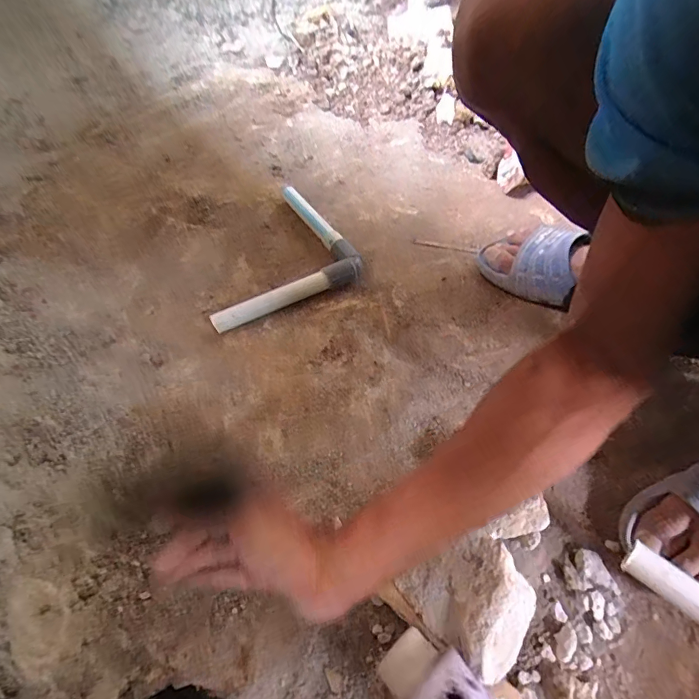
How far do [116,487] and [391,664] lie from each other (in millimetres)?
305

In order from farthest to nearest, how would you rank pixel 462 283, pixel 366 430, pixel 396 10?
pixel 396 10
pixel 462 283
pixel 366 430

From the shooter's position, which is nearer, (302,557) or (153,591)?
(302,557)

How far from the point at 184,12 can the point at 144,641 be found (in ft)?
4.204

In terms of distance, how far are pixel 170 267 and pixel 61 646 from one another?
494 mm

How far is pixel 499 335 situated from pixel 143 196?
0.676 meters

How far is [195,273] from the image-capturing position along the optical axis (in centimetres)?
63.0

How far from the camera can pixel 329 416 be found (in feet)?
1.545

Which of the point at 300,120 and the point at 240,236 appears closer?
the point at 240,236

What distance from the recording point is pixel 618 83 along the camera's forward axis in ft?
0.631

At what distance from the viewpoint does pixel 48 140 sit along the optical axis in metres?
0.896

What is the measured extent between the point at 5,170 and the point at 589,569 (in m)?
1.135

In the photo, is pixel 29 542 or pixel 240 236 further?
pixel 240 236

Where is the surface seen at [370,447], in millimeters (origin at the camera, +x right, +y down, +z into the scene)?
(23, 108, 446)

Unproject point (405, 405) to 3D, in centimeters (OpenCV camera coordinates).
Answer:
(6.6, 6.6, 47.7)

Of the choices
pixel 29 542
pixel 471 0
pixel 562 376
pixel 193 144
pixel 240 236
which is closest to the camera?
pixel 471 0

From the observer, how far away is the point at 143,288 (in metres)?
0.610

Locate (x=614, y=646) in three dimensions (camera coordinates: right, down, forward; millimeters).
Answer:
(215, 241, 329)

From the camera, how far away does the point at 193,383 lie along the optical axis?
0.501m

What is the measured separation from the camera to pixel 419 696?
0.264m

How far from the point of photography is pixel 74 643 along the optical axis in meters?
0.298

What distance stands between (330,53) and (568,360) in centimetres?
105.1

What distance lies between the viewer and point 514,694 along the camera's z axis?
0.996 feet
